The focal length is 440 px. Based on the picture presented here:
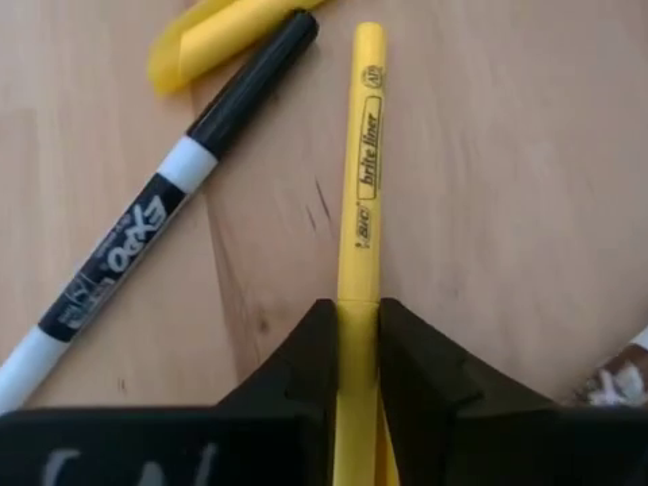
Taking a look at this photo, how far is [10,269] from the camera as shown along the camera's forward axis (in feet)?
0.36

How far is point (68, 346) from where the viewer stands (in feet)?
0.35

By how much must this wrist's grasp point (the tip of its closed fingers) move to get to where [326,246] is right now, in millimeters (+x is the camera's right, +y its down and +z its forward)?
(-8, -19, 1)

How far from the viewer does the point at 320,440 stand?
0.202 ft

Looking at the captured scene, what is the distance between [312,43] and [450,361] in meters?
0.09

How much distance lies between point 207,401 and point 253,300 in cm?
2.7

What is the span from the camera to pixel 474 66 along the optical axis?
0.379 ft

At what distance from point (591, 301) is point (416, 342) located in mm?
53

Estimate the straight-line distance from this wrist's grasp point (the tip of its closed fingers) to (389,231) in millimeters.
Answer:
24

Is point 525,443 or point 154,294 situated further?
point 154,294

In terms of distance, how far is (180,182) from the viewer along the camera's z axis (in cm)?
10.7

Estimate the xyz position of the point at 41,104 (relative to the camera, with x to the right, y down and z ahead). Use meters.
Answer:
(-0.078, -0.038, 0.118)

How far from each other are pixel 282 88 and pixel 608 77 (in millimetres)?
85

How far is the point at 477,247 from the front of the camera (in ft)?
0.35

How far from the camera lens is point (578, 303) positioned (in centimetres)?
10.4

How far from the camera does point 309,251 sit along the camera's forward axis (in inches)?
4.33

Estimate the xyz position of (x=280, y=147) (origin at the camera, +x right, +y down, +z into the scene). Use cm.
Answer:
(-1.2, -2.5, 11.5)

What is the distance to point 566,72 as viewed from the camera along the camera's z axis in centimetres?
11.4

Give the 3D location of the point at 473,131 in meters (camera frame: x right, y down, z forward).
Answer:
(0.038, -0.029, 0.113)

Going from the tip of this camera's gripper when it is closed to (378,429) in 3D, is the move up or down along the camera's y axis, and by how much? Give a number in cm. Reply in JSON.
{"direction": "down", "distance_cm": 2.4}

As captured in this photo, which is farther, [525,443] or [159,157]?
[159,157]

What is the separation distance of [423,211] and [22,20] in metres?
0.12

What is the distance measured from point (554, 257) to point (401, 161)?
4.4 cm

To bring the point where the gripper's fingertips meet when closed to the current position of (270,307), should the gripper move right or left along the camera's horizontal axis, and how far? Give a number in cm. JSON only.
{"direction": "left", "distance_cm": 2.2}
